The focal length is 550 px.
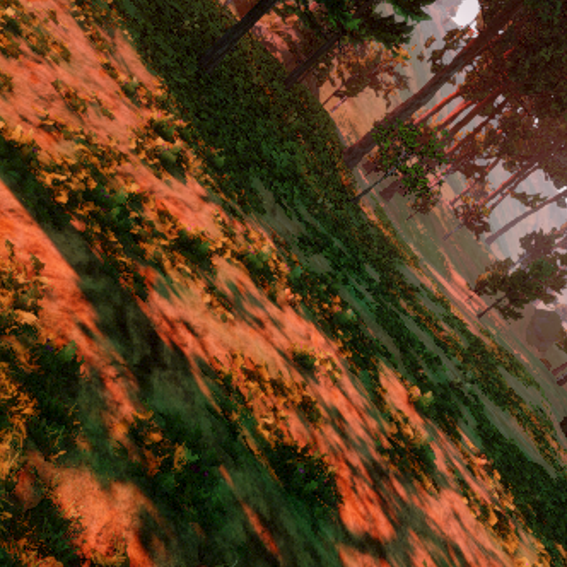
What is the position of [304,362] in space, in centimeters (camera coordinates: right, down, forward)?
(32, 135, 996)

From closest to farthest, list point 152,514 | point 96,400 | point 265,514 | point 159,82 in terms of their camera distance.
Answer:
1. point 152,514
2. point 96,400
3. point 265,514
4. point 159,82

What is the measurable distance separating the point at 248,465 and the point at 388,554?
9.33ft

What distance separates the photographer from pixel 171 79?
50.4 ft

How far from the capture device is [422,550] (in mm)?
8890

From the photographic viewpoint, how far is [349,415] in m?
10.2

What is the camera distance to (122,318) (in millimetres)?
6142

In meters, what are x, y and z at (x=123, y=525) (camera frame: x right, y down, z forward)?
(-1.18, 1.73, 4.04)

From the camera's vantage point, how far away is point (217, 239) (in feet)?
36.3

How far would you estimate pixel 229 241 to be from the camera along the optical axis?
37.6 feet

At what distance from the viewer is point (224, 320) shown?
872 centimetres

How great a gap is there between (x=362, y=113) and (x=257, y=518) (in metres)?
63.2

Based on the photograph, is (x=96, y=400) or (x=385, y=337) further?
(x=385, y=337)

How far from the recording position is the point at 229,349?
818cm

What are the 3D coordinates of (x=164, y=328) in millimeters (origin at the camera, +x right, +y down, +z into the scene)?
(-1535, 550, 6896)

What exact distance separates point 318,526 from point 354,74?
4376 centimetres

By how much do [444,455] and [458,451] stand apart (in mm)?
1248

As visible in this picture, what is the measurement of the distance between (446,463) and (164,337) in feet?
26.9

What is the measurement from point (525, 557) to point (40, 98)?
12352 mm

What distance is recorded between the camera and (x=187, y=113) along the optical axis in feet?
48.9

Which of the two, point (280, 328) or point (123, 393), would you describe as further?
point (280, 328)

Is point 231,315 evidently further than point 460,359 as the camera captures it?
No

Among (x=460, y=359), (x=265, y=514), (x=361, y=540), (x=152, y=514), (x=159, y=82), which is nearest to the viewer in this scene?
(x=152, y=514)
